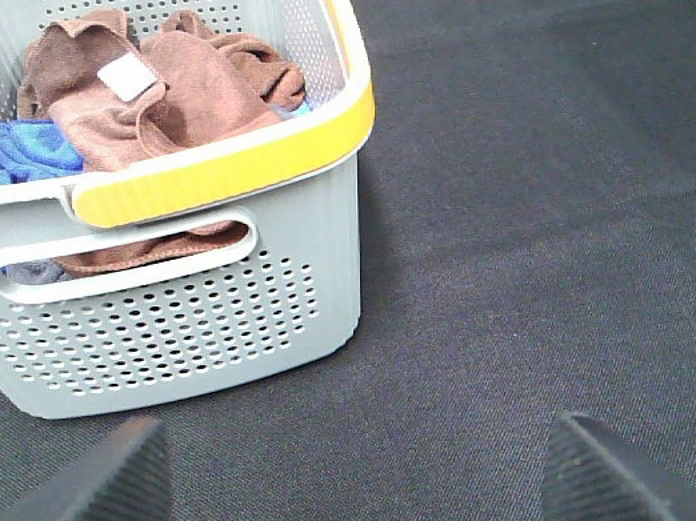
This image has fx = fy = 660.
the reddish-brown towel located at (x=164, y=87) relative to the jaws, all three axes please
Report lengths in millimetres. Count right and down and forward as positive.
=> [-134, -40, 408]
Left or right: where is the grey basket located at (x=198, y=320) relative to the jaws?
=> left
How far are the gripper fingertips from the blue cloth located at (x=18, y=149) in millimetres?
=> 446
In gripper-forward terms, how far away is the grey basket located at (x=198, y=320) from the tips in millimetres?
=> 233
